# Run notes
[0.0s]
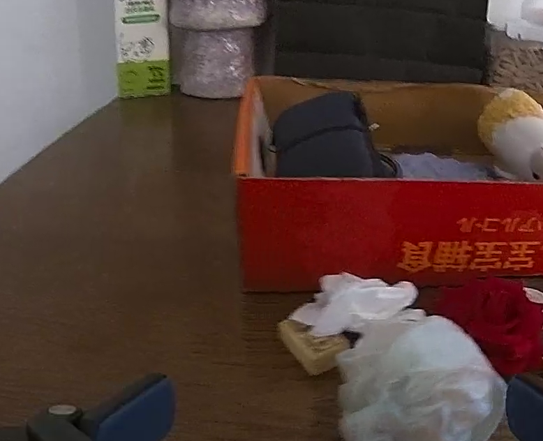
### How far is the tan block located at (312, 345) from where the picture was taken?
9.4 in

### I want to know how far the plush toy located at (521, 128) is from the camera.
14.9 in

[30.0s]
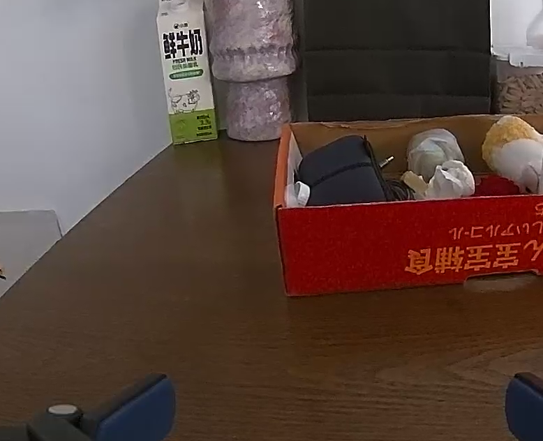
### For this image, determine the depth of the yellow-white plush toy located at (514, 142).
17.8 in

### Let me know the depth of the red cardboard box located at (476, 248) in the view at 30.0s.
13.7 in

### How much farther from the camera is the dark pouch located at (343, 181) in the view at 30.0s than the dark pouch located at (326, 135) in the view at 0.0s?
3.0 in

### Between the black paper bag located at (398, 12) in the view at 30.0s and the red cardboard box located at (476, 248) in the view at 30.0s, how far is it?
16.7 in

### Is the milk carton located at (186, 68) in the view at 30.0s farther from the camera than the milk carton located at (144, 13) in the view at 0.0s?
yes

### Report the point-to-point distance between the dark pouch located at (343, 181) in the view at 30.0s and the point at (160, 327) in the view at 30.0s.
7.3 in

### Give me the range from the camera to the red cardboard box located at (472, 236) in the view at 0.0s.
10.7 in

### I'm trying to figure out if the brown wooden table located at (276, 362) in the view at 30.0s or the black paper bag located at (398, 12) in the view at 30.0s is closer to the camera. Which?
the brown wooden table

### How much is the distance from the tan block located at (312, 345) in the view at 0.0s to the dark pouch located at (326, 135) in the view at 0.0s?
6.2 in

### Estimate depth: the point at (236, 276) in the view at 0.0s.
12.3 in

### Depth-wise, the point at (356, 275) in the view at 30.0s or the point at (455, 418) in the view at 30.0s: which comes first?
the point at (455, 418) in the view at 30.0s

